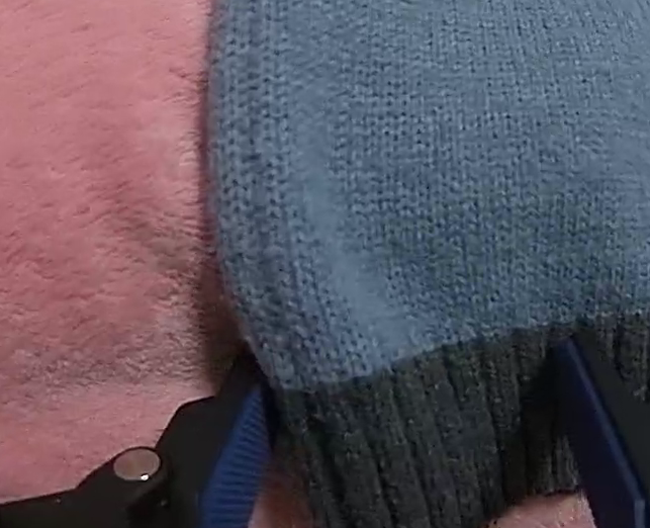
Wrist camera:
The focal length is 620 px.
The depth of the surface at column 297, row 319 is 9.8 centimetres.
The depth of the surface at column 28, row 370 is 9.1 centimetres.
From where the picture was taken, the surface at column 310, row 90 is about 10.3 centimetres away.
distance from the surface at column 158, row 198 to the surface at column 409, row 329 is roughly 4.6 centimetres
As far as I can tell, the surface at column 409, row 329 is 10.2 centimetres from the camera.
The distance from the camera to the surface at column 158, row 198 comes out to 9.8 centimetres.
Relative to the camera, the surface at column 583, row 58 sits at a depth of 12.0 centimetres.
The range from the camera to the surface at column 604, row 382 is 9.2 centimetres.
